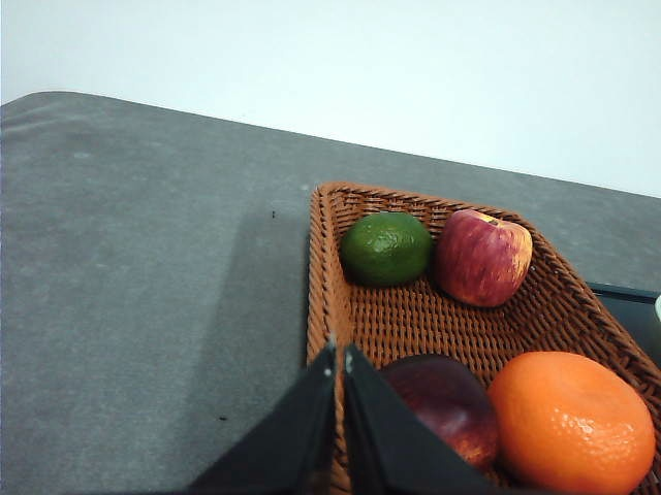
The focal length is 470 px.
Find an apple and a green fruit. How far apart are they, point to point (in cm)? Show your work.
Apple: pixel (482, 257), depth ≈ 34.0 cm
Green fruit: pixel (386, 246), depth ≈ 34.4 cm
Offset in the image plane ≈ 7.0 cm
Depth offset = 34.4 - 34.0 = 0.4 cm
Straight-line distance = √(offset in the image plane² + depth offset²) = √(7.0² + 0.4²) = 7.0 cm
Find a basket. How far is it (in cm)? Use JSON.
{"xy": [554, 314], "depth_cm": 33.6}
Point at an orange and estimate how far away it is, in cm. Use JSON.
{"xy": [576, 428], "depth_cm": 20.9}
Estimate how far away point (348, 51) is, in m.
0.660
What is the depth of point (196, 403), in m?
0.259
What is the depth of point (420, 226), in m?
0.371
